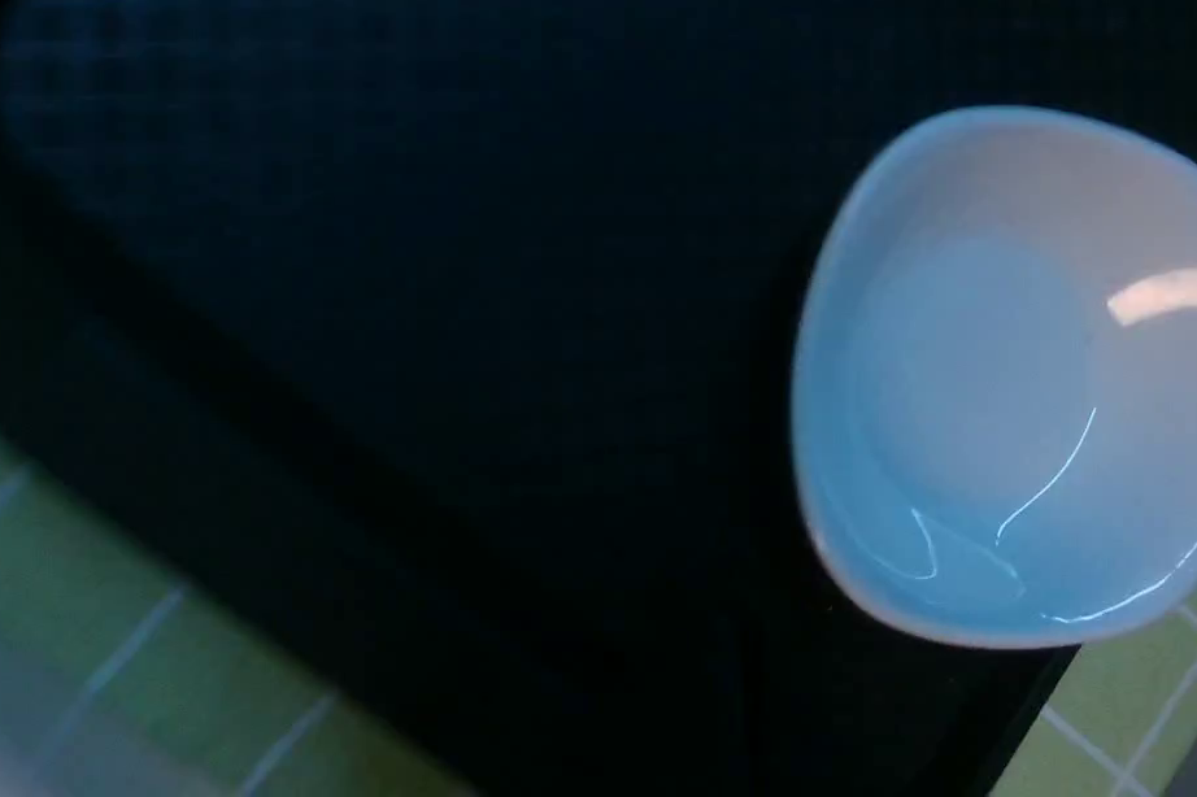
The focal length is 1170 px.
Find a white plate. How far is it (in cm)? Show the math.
Position in the image: (1021, 382)
Endpoints: (988, 647), (1050, 111)
Span in the image = sqrt((1050 - 988)^2 + (647 - 111)^2) = 540 px
Actual span ≈ 13.3 cm
Depth = focal length * actual span / span in the image = 1170 * 13.3 / 540 = 28.8 cm
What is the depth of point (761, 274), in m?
0.290
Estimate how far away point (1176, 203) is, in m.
0.306
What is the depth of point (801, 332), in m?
0.262
